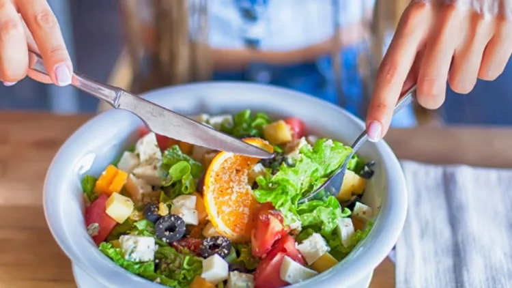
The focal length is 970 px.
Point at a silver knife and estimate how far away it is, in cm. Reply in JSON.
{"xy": [160, 117], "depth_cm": 59.1}
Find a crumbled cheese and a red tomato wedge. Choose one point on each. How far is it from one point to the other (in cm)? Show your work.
Crumbled cheese: at (313, 248), depth: about 58.0 cm
Red tomato wedge: at (266, 230), depth: about 57.6 cm
Gap across the image: about 3.0 cm
Depth gap = 58.0 - 57.6 = 0.4 cm
Total distance = sqrt(gap across the image^2 + depth gap^2) = sqrt(3.0^2 + 0.4^2) = 3.0 cm
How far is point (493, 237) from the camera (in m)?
0.652
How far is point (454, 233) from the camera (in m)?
0.656
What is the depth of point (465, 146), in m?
0.743
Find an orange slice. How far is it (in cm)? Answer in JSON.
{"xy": [231, 192], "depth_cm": 60.3}
